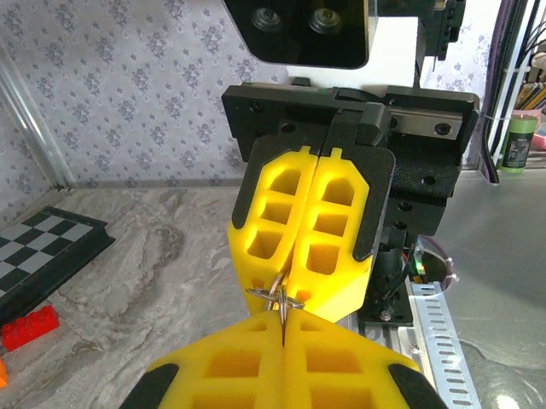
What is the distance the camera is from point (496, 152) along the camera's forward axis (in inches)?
26.25

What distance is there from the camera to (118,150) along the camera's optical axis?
2.714ft

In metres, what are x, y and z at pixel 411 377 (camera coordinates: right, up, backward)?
(0.024, -0.031, -0.059)

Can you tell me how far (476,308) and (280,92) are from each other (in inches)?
17.22

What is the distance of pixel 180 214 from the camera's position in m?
0.68

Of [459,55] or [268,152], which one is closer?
[268,152]

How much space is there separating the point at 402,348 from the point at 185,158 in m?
0.63

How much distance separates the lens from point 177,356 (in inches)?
2.65

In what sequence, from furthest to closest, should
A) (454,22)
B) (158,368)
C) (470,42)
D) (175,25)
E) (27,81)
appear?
(27,81) > (175,25) > (470,42) > (454,22) > (158,368)

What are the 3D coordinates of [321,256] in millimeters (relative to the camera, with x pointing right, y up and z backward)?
(15, -17, -112)

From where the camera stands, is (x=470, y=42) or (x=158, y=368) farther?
(x=470, y=42)

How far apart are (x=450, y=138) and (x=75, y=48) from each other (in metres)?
0.81

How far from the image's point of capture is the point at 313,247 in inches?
4.38

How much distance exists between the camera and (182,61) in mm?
685

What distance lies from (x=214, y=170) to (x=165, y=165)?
12.5cm

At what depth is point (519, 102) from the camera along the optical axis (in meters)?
0.64

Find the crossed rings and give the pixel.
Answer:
(276, 295)

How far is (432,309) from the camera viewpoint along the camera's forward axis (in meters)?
0.44
